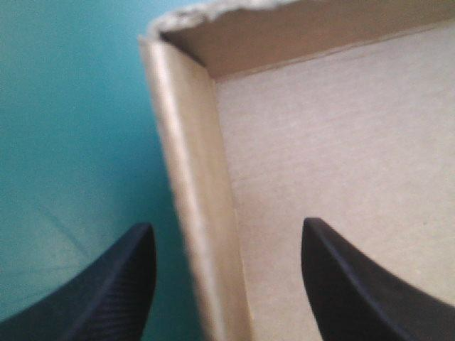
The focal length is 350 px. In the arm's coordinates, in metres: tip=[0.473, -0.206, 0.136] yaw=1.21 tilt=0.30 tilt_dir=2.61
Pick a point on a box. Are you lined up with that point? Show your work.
Box: pixel (301, 109)
Where the gripper would land: (222, 208)
Offset right in the image ≈ 0.040 m
Offset up in the image ≈ 0.048 m
Image right, in the arm's axes = (cos(yaw), sin(yaw)) = (cos(1.21), sin(1.21)) = (0.353, 0.936)
Image up, in the arm's axes = (-sin(yaw), cos(yaw)) = (-0.936, 0.353)
Move = offset right × image right + offset up × image up = 0.040 × (0.353, 0.936) + 0.048 × (-0.936, 0.353) = (-0.031, 0.054) m
Goal = tip + move = (0.473, -0.206) + (-0.031, 0.054) = (0.442, -0.152) m
Distance to move = √((-0.031)² + 0.054²) = 0.062 m
Lined up (within 0.02 m)? 0.062 ≥ 0.02, so no
